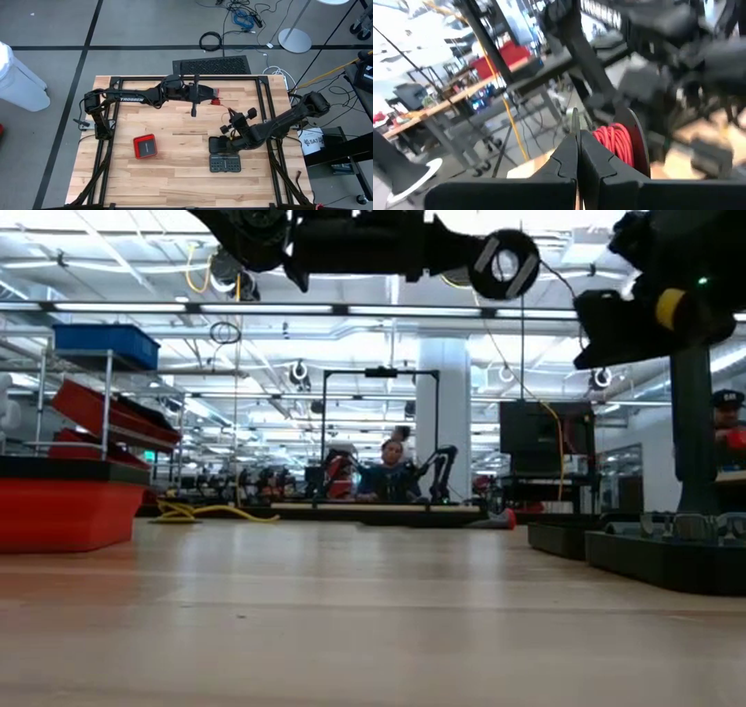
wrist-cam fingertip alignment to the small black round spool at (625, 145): 3 cm right, 0 cm down
